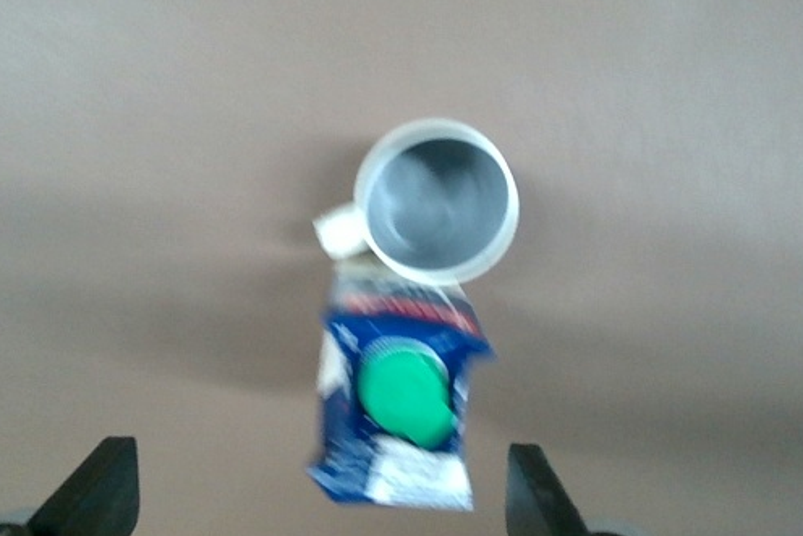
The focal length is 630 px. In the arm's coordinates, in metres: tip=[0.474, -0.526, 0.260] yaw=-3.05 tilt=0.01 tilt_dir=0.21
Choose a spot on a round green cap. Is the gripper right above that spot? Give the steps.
Round green cap: at (405, 397)
Spot straight below the gripper: (341, 360)
Gap right in the image ~ 0.027 m
Gap up in the image ~ -0.014 m
Image right, in the arm's axes = (cos(yaw), sin(yaw)) = (cos(-3.05), sin(-3.05)) = (-0.996, -0.091)
Image up, in the arm's axes = (-sin(yaw), cos(yaw)) = (0.091, -0.996)
Move = gap right * image right + gap up * image up = 0.027 * (-0.996, -0.091) + (-0.014) * (0.091, -0.996) = (-0.028, 0.011) m
Goal = tip + move = (0.474, -0.526) + (-0.028, 0.011) = (0.446, -0.515) m
Length of the move = sqrt((-0.028)**2 + 0.011**2) = 0.030 m
Lined up (within 0.02 m)? 0.030 >= 0.02, so no
